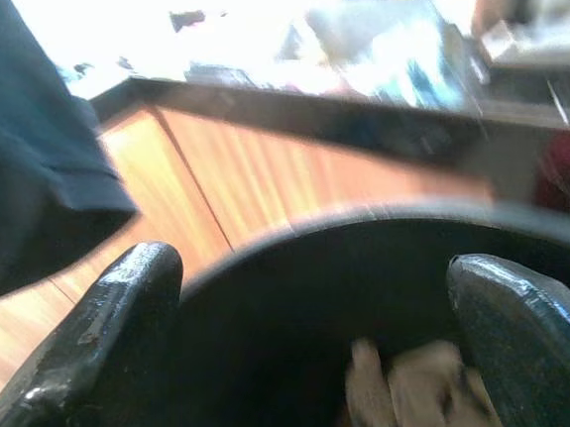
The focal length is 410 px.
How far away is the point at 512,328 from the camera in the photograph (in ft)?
0.247

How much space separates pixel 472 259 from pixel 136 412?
7.8 cm

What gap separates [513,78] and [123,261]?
516 millimetres

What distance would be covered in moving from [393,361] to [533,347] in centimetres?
25.5

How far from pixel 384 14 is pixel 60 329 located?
1.118m

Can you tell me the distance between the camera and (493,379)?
0.083 m

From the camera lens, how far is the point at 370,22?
1.071m

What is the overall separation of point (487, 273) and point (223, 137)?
94.8 centimetres

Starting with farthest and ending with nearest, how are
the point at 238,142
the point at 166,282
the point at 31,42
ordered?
the point at 238,142 → the point at 31,42 → the point at 166,282

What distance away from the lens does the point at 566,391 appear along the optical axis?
2.42 inches

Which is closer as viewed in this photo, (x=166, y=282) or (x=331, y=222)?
(x=166, y=282)

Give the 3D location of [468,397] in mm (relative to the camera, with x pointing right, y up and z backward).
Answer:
(126, -127, -273)

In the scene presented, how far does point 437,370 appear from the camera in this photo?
287mm

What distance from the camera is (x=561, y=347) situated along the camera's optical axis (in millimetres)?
63

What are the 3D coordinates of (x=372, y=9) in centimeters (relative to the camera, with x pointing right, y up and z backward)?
(22.5, 52.8, -104.9)

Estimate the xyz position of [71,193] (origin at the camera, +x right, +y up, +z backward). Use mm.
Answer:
(-121, 11, -225)

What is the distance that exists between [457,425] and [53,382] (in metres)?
0.280

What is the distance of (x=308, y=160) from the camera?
783mm

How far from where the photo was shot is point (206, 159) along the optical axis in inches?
46.58

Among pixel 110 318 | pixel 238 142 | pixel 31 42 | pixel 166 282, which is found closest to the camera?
pixel 110 318

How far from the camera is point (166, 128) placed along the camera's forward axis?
1.276 meters

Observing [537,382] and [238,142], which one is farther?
[238,142]

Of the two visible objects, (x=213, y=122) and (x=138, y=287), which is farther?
(x=213, y=122)
